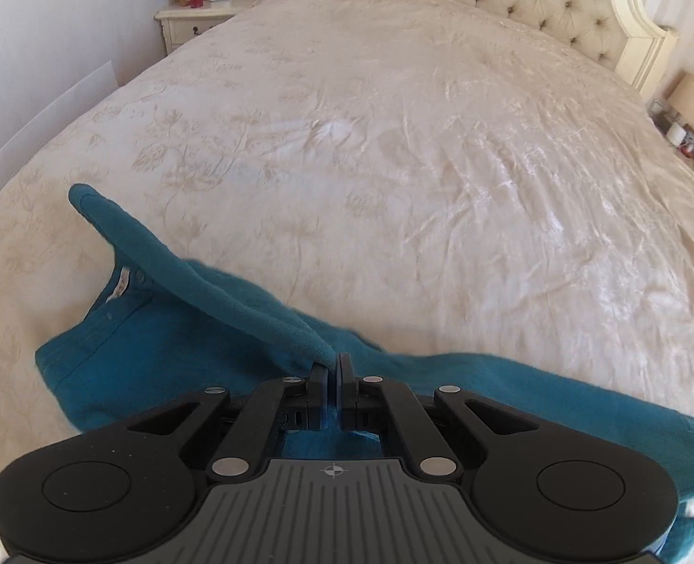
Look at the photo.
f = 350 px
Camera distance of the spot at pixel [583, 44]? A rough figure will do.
I'd estimate 41 inches.
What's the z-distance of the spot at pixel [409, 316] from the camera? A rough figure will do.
Roughly 15 inches.
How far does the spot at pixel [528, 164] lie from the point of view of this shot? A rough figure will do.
Somewhere near 23 inches.
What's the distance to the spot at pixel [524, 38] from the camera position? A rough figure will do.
That's 38 inches.
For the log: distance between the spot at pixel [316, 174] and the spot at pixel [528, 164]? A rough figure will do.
Approximately 16 inches.
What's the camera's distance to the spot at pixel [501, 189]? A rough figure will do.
It's 20 inches away.
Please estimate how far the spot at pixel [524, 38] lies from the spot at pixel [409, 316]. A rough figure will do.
Looks like 50 inches.
